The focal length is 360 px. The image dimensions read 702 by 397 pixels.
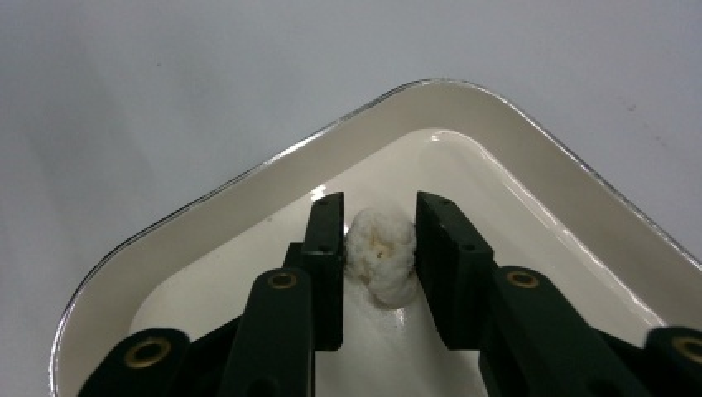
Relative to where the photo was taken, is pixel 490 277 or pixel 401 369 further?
pixel 401 369

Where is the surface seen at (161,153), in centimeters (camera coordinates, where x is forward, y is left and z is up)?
(13.6, 7.2, 1.7)

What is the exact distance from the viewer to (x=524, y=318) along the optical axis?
57mm

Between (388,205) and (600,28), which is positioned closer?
(388,205)

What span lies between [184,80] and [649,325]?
7.28 inches

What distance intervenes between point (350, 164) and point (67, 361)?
96 mm

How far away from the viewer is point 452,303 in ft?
0.239

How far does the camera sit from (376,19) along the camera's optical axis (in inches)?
6.52

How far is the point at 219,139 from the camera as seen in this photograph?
138 millimetres

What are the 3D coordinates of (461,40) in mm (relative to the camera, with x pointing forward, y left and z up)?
(158, -49, 70)

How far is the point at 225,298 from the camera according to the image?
0.109 metres

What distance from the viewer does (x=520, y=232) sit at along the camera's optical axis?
0.378ft

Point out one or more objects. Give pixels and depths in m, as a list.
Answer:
- white cauliflower-like morsel (379, 255): 0.089 m
- enamel tray (578, 199): 0.109 m

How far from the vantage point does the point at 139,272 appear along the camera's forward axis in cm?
10.3

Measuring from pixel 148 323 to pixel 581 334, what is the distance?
0.358 feet

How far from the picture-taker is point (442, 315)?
78 millimetres

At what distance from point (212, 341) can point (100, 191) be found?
9.8 centimetres

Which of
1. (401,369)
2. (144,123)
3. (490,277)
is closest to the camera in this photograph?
(490,277)
